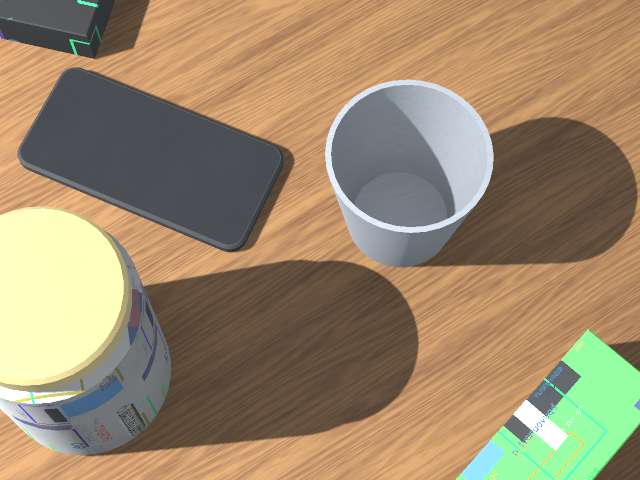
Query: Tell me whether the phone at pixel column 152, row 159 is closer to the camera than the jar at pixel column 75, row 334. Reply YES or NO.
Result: NO
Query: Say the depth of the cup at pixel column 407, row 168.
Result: 71.2cm
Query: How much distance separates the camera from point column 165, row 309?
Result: 69.1cm
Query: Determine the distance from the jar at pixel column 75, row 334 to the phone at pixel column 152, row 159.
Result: 19.6cm
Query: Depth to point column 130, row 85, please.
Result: 74.1cm
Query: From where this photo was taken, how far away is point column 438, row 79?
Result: 74.2cm
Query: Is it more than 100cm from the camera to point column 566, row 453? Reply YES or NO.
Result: NO
